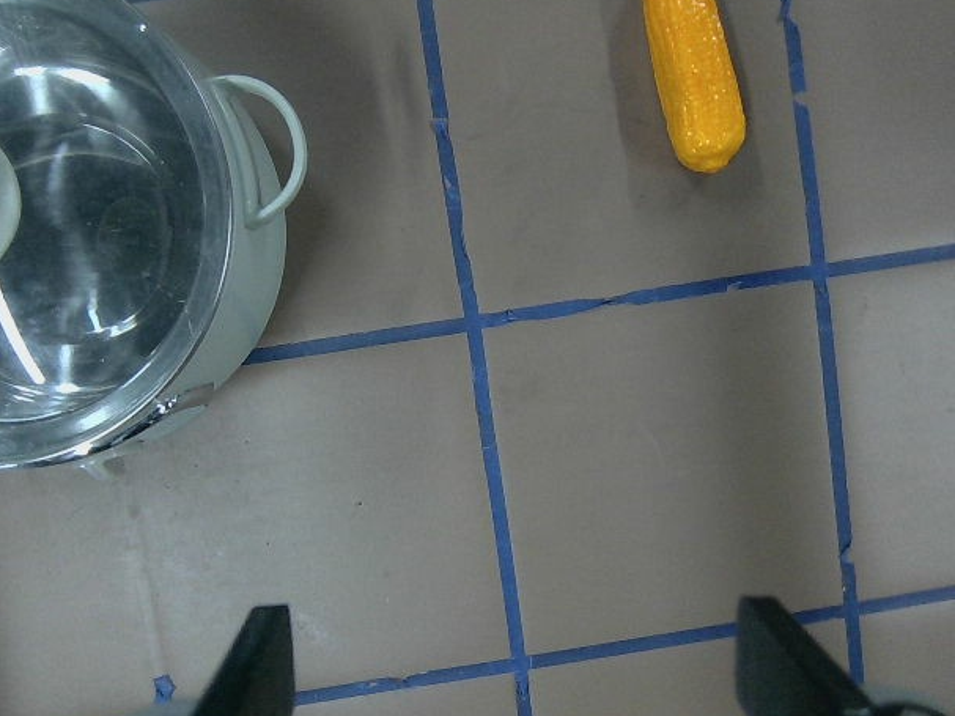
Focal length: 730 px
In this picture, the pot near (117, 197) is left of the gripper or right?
left
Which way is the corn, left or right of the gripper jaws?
right
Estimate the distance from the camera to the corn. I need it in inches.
17.3
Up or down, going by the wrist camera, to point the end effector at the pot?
up
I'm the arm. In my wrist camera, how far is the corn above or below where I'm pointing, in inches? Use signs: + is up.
8.0
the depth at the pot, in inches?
16.8
